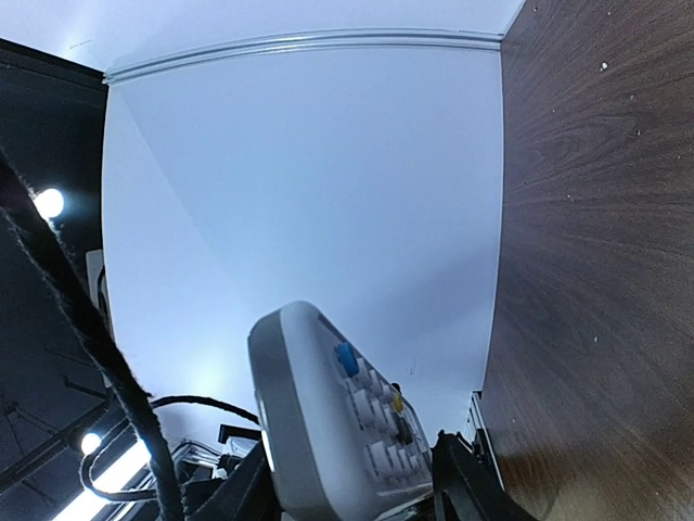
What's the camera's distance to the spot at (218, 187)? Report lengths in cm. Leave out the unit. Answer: 73.7
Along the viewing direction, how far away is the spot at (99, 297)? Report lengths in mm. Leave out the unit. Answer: 1972
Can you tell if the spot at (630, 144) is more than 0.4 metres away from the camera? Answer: no
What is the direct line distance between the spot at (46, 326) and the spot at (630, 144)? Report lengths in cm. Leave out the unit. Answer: 322.0
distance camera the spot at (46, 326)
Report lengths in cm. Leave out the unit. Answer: 209.3
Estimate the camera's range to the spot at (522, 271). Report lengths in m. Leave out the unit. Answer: 0.489
